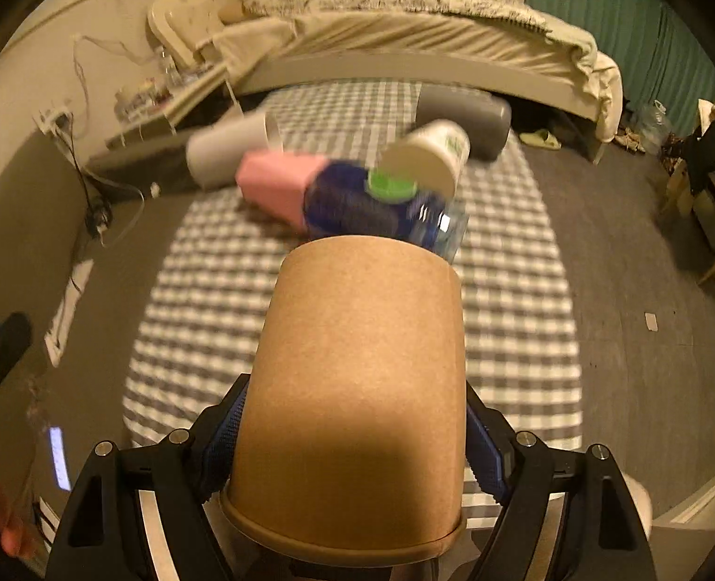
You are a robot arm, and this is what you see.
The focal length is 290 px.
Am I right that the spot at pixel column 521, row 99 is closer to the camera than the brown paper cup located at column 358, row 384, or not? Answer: no
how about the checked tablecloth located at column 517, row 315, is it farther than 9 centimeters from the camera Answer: yes
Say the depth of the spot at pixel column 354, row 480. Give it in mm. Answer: about 59 millimeters
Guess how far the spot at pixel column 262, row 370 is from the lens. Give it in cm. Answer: about 8 centimeters
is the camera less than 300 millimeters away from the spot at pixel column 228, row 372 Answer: yes
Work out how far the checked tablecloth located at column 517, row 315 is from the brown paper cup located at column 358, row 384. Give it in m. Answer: about 0.18 meters
